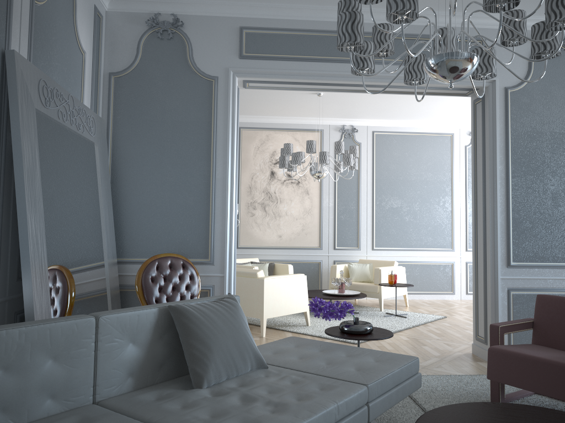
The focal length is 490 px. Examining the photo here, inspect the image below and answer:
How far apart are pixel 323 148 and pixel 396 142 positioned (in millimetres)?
1154

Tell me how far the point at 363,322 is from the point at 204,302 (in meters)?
1.19

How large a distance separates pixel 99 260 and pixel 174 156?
97cm

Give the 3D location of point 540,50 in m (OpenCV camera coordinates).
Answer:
(1.13, -0.66, 2.13)

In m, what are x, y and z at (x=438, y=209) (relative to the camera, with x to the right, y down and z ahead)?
(2.42, 0.09, 7.57)

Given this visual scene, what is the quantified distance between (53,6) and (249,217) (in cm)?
486

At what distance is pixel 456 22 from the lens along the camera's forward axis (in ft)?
12.9

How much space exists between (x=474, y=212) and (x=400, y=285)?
6.31ft

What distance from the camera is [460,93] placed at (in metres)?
4.14

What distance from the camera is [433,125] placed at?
25.0 feet

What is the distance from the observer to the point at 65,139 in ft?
9.14

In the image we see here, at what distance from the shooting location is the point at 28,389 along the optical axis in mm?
1579

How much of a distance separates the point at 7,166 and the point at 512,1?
7.23 feet

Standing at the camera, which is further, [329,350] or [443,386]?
[443,386]

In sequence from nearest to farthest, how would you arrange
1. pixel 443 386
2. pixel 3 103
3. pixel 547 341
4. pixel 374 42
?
pixel 3 103
pixel 374 42
pixel 547 341
pixel 443 386

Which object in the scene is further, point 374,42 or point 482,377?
point 482,377

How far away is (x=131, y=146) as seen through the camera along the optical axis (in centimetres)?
369

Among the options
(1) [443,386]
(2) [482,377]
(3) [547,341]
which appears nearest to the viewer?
(3) [547,341]

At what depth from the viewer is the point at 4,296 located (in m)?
2.25

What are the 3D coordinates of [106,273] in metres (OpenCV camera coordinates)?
(-1.19, 0.48, 3.32)

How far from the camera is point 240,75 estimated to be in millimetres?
3791

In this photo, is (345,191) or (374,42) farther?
(345,191)

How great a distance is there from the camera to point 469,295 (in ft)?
24.7
